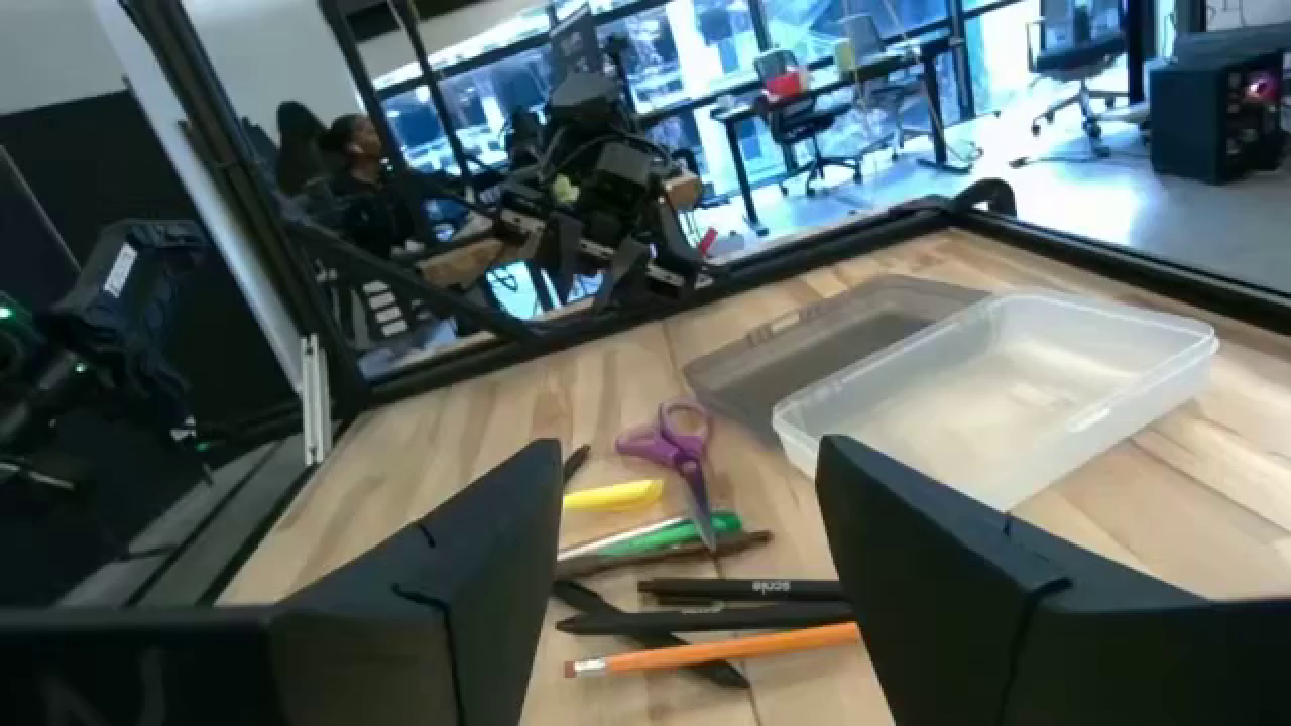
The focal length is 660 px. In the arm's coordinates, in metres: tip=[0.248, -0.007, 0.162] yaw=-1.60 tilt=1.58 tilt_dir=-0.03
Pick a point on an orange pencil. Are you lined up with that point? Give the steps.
Orange pencil: at (840, 634)
Going straight down, the gripper lands: below the picture
Error right in the picture ≈ 0.019 m
Error up in the picture ≈ 0.128 m
Picture right, in the arm's axes = (cos(yaw), sin(yaw)) = (cos(-1.60), sin(-1.60)) = (-0.029, -1.000)
Picture up, in the arm's axes = (-sin(yaw), cos(yaw)) = (1.000, -0.029)
Move = error right × picture right + error up × picture up = 0.019 × (-0.029, -1.000) + 0.128 × (1.000, -0.029) = (0.127, -0.023) m
Target = tip + move = (0.248, -0.007) + (0.127, -0.023) = (0.375, -0.030) m
Distance to move = √(0.127² + (-0.023)²) = 0.129 m
Lined up (within 0.02 m)? 0.129 ≥ 0.02, so no
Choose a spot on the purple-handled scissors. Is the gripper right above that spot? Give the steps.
Purple-handled scissors: at (660, 442)
Going straight down, the gripper lands: below the picture
Error right in the picture ≈ -0.055 m
Error up in the picture ≈ 0.344 m
Picture right, in the arm's axes = (cos(yaw), sin(yaw)) = (cos(-1.60), sin(-1.60)) = (-0.029, -1.000)
Picture up, in the arm's axes = (-sin(yaw), cos(yaw)) = (1.000, -0.029)
Move = error right × picture right + error up × picture up = -0.055 × (-0.029, -1.000) + 0.344 × (1.000, -0.029) = (0.346, 0.045) m
Target = tip + move = (0.248, -0.007) + (0.346, 0.045) = (0.594, 0.038) m
Distance to move = √(0.346² + 0.045²) = 0.349 m
Lined up (within 0.02 m)? 0.349 ≥ 0.02, so no
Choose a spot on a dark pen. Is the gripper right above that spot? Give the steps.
Dark pen: at (571, 593)
Going straight down, the gripper lands: below the picture
Error right in the picture ≈ -0.109 m
Error up in the picture ≈ 0.195 m
Picture right, in the arm's axes = (cos(yaw), sin(yaw)) = (cos(-1.60), sin(-1.60)) = (-0.029, -1.000)
Picture up, in the arm's axes = (-sin(yaw), cos(yaw)) = (1.000, -0.029)
Move = error right × picture right + error up × picture up = -0.109 × (-0.029, -1.000) + 0.195 × (1.000, -0.029) = (0.198, 0.103) m
Target = tip + move = (0.248, -0.007) + (0.198, 0.103) = (0.446, 0.096) m
Distance to move = √(0.198² + 0.103²) = 0.223 m
Lined up (within 0.02 m)? 0.223 ≥ 0.02, so no
